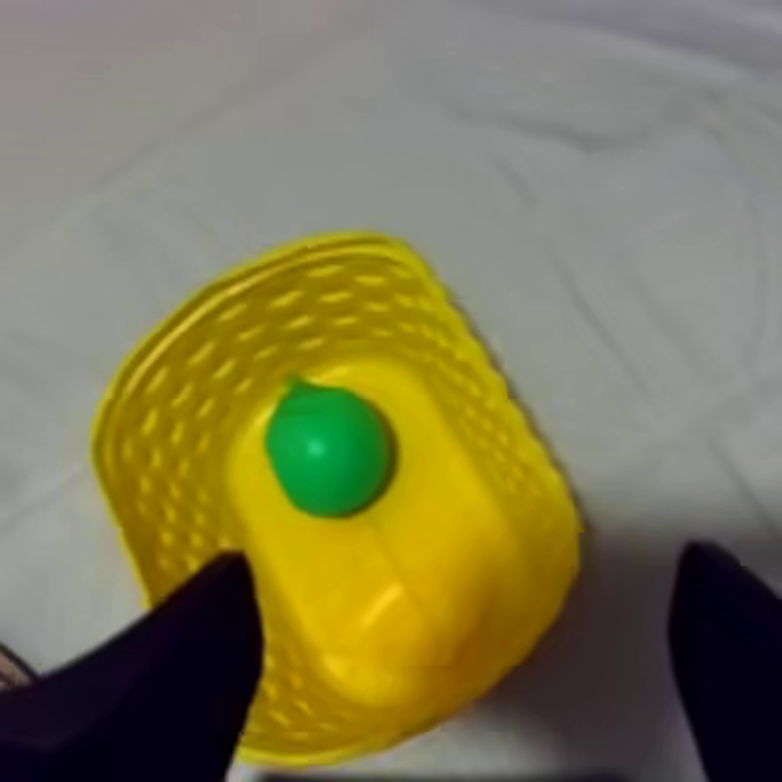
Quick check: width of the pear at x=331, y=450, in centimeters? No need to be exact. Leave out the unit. 7
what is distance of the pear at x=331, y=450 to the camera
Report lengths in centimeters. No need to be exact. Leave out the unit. 39
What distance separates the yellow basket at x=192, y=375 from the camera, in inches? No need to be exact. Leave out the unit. 15
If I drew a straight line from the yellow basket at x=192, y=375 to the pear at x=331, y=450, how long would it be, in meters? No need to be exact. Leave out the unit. 0.08
